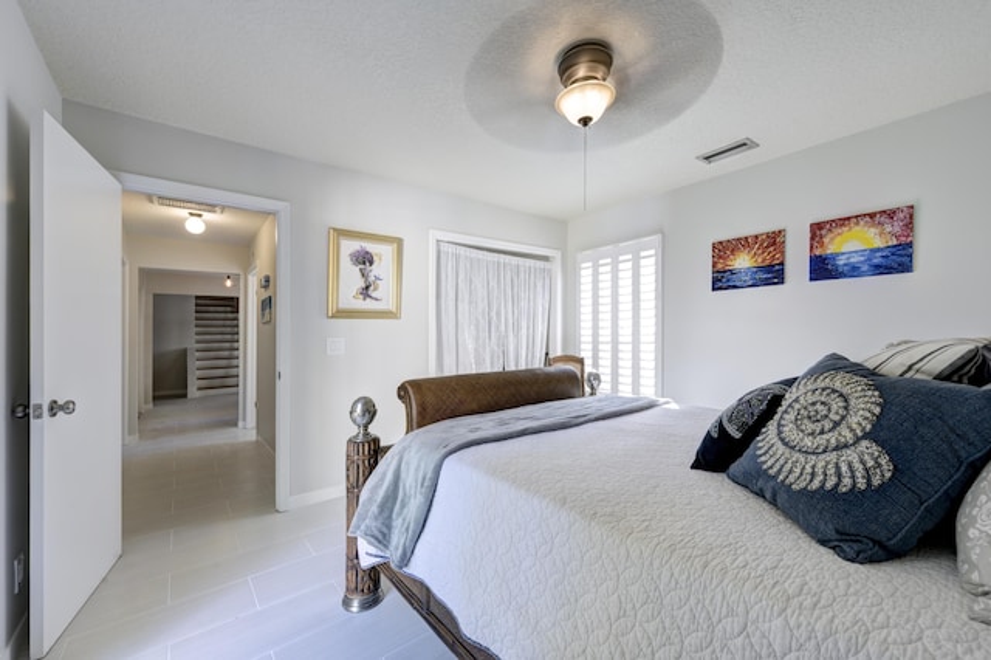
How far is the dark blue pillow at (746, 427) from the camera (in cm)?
119.1
